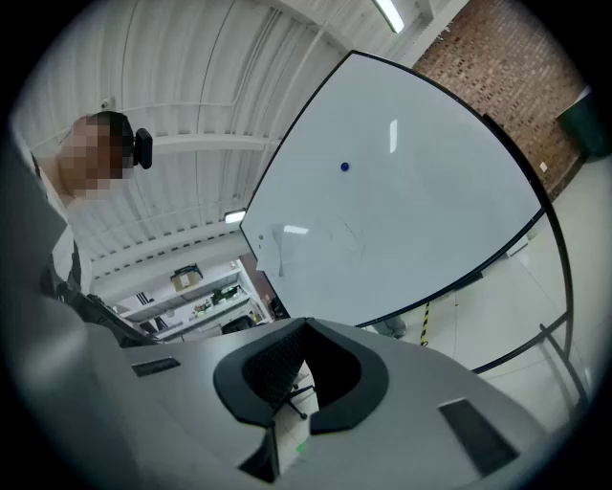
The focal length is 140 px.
**What is the depth value of the point at <250, 185>? [meters] Round it.**
~2.2 m

**Of the two, the point at <204, 139> and the point at <245, 183>, which is closest to the camera?**
the point at <204, 139>

**Which is nearest the camera out of the point at <367, 237> and the point at <222, 237>?**
the point at <367, 237>

